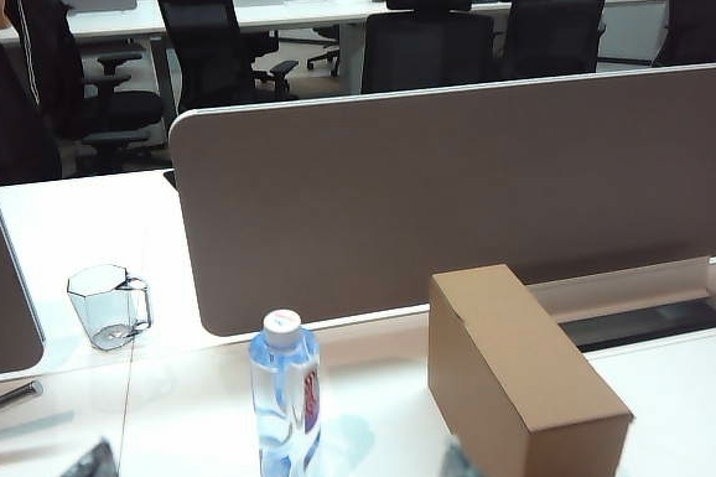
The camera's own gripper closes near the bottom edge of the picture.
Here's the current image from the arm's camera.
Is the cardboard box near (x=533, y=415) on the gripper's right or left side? right
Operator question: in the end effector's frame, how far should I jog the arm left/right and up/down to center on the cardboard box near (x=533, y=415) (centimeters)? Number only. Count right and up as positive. (17, -27)
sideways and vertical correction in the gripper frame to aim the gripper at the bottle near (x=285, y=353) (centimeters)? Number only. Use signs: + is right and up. (-3, -24)
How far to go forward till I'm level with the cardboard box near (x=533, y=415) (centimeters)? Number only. 27
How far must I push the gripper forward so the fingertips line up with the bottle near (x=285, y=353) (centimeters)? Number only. 31
